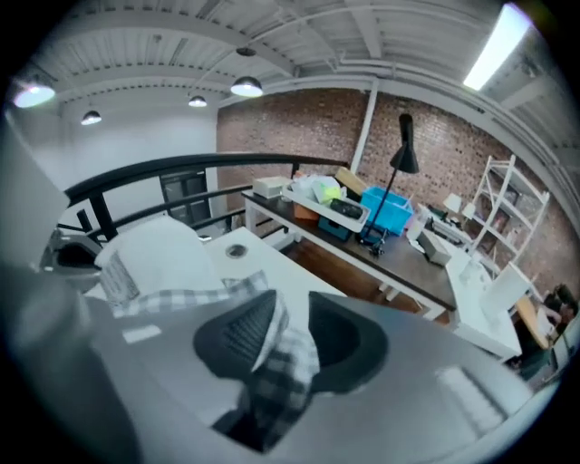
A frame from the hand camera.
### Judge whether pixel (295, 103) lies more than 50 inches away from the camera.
yes

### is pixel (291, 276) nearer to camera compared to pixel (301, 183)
yes

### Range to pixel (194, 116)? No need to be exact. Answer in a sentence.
I'd estimate 147 inches.

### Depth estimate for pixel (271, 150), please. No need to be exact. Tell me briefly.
Estimated at 135 inches.

